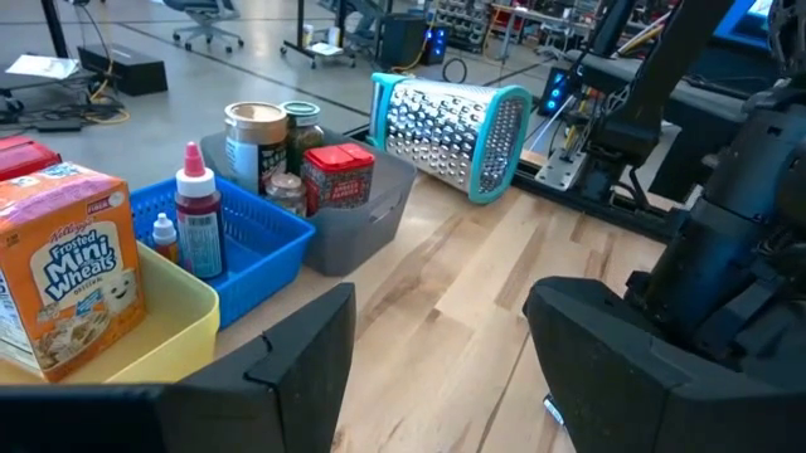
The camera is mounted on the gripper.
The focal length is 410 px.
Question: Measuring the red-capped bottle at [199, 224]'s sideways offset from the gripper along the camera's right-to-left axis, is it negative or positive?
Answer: positive

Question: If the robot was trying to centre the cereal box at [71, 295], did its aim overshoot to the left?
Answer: no

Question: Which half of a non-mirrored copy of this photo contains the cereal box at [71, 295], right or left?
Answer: left

